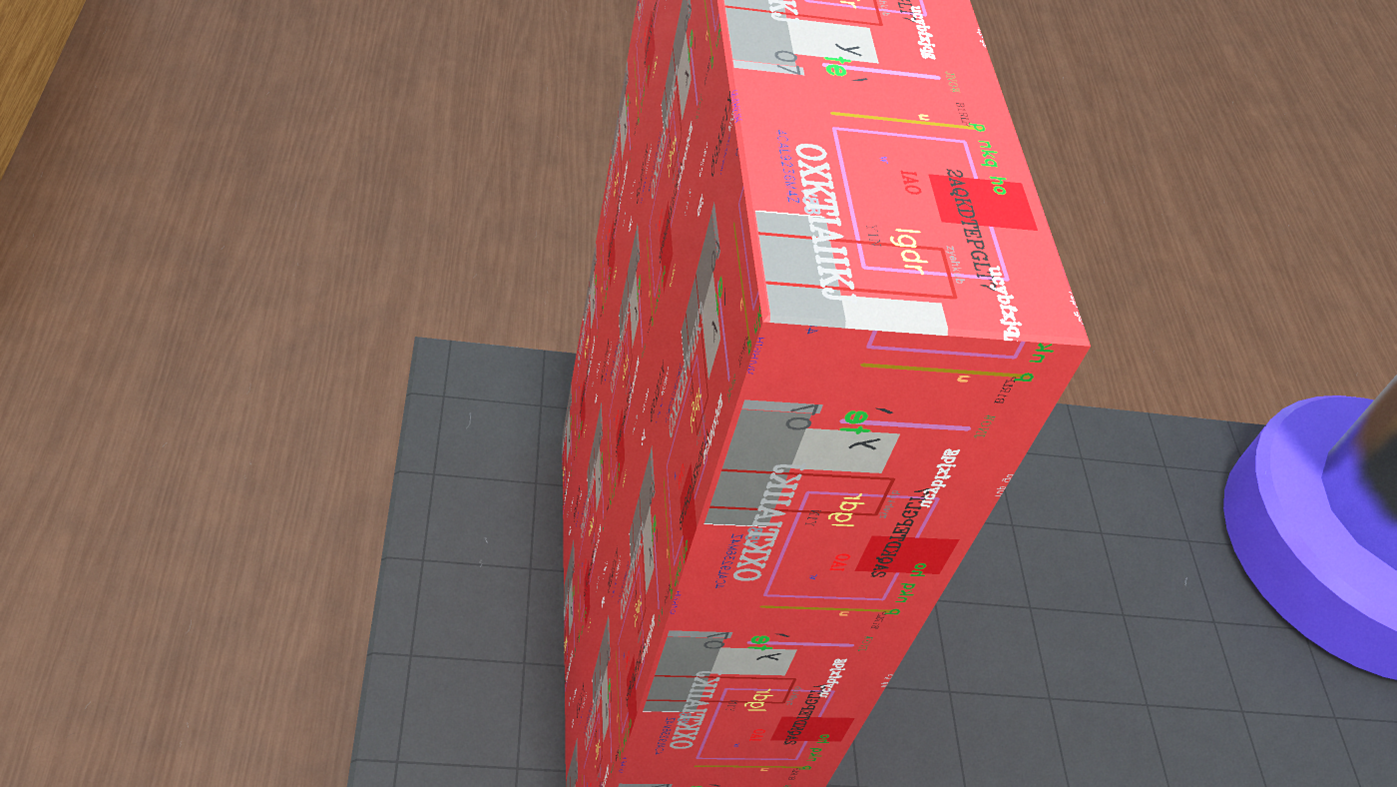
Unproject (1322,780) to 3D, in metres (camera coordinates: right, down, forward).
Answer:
(0.226, 0.140, 0.485)

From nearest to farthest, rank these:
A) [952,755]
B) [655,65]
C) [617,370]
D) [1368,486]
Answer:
[655,65], [617,370], [952,755], [1368,486]

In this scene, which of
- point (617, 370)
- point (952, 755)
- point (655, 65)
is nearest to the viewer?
point (655, 65)

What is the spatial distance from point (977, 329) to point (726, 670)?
0.109m

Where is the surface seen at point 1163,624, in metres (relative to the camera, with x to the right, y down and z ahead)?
(0.180, 0.089, 0.518)

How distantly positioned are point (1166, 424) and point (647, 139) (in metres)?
0.342

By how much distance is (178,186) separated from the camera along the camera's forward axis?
1859 millimetres

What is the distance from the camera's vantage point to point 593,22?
228.9cm

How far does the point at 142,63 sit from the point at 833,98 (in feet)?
6.617

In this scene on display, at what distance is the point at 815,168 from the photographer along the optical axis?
22.6cm

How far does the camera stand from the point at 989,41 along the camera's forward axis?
247.9 centimetres

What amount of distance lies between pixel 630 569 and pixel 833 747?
6.4 centimetres

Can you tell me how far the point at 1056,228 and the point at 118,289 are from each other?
4.592ft

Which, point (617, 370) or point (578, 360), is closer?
point (617, 370)

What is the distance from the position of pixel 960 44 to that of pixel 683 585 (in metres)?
0.117

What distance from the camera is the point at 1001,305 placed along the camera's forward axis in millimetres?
212

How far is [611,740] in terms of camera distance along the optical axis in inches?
13.14

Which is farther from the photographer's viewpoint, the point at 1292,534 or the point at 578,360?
the point at 1292,534

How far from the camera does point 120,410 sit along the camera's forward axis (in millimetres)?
1602

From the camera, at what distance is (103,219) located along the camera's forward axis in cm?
179.4

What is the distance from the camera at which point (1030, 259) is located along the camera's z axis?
22.1 cm

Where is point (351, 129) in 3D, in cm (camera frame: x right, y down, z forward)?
(-51.8, -39.4, 200.1)

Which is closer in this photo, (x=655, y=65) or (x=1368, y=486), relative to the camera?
(x=655, y=65)
